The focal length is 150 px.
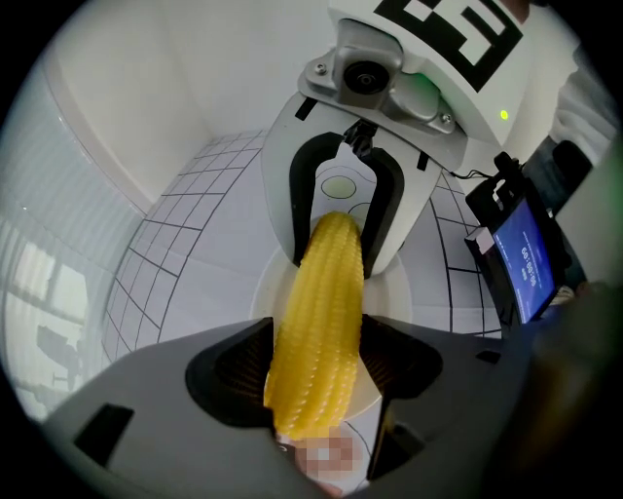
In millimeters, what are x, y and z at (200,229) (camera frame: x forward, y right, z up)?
(167, -150, 24)

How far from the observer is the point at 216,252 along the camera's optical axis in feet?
0.49

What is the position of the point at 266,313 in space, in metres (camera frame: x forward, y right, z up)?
(0.111, -0.038, -0.054)

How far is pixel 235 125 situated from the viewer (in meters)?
0.30

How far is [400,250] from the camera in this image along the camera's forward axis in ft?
0.44

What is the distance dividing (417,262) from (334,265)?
99 mm

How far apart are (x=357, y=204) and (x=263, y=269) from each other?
0.420ft

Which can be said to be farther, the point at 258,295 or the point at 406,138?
the point at 258,295

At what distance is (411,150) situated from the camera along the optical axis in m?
0.07

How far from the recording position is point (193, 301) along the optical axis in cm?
12.4

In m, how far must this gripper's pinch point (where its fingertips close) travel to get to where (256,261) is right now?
0.08

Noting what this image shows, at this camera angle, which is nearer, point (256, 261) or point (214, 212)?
point (256, 261)

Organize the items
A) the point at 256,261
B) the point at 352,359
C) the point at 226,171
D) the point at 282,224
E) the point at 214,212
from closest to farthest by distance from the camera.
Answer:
the point at 352,359 → the point at 282,224 → the point at 256,261 → the point at 214,212 → the point at 226,171

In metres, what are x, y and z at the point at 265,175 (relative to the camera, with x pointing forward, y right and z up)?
(0.080, -0.028, 0.043)

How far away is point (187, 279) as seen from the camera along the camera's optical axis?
136 millimetres

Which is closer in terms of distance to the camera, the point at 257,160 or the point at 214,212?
the point at 214,212

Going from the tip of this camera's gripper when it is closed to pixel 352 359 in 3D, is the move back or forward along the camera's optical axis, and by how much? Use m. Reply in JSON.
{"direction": "back", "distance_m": 0.049}

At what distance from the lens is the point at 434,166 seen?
6.6 centimetres

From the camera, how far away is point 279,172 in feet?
0.26

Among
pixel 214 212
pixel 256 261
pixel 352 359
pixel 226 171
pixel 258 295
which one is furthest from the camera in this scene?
pixel 226 171

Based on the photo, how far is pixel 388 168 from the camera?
0.07 m

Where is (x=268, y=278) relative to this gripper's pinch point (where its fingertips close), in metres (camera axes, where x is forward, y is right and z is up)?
(0.014, -0.047, 0.027)

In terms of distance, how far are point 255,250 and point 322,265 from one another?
0.295 ft

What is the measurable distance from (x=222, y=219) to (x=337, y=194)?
5.93 inches

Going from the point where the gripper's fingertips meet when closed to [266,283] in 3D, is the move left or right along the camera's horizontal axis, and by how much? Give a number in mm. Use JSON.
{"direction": "left", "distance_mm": 48}

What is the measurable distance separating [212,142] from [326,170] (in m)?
0.37
